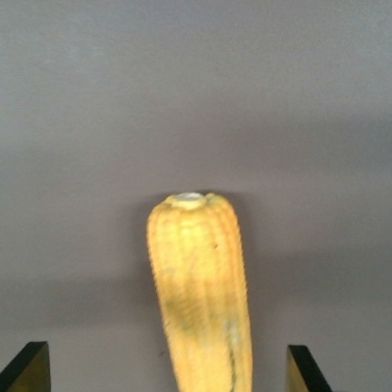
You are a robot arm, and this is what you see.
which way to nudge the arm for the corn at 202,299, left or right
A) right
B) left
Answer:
A
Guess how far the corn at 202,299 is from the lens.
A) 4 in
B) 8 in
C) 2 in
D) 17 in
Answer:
B
